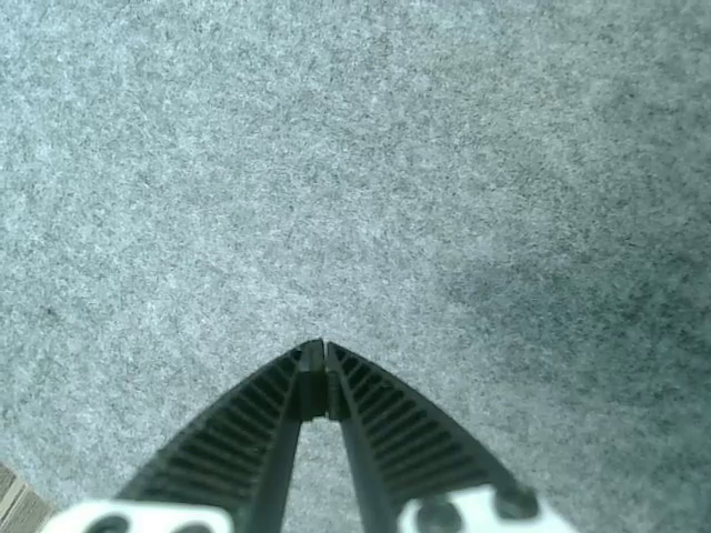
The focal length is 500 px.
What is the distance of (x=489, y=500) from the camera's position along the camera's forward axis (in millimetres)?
74

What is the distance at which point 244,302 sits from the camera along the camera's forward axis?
0.233 m

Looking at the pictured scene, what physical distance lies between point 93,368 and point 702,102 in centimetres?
29.2

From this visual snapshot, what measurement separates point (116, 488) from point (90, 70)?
20.3 centimetres

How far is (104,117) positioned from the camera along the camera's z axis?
24.5cm

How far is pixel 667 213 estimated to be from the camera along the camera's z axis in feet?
0.661

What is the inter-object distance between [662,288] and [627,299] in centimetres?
1.4

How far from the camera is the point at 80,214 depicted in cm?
24.7

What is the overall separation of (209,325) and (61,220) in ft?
0.304

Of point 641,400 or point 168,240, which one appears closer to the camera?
point 641,400

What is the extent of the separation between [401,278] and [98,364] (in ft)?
0.502

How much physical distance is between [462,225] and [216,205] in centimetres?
11.4

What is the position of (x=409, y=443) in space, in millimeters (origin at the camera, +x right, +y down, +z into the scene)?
(10, 31, 89)

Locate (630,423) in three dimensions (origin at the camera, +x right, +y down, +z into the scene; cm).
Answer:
(11.2, 6.3, 20.3)

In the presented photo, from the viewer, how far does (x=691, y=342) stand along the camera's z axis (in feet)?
0.656

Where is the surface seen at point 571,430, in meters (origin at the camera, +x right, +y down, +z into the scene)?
(0.090, 0.067, 0.207)

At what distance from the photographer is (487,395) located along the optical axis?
21.3cm

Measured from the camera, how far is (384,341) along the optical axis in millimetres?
221

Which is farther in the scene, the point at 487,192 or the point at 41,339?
the point at 41,339

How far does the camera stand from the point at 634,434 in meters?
0.203

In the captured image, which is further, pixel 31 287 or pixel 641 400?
pixel 31 287
